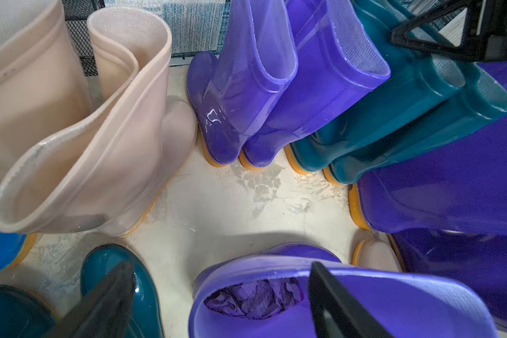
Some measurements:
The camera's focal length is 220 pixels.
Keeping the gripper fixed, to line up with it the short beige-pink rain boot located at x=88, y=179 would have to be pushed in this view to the right.
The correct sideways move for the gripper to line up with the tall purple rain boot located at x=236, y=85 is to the right.
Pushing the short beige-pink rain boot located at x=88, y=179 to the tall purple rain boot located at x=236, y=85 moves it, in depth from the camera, farther
